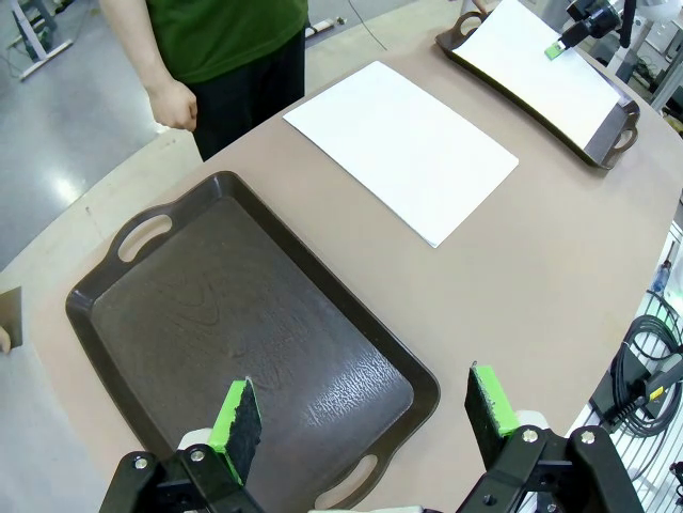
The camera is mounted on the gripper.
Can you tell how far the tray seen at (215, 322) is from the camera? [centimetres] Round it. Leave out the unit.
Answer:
42
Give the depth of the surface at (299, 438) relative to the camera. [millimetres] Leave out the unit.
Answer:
379
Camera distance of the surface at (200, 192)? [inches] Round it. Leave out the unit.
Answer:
19
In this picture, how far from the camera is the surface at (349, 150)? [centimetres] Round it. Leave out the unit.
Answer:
53
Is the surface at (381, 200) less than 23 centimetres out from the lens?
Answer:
No
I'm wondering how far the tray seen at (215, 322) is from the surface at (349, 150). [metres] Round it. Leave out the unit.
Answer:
0.30
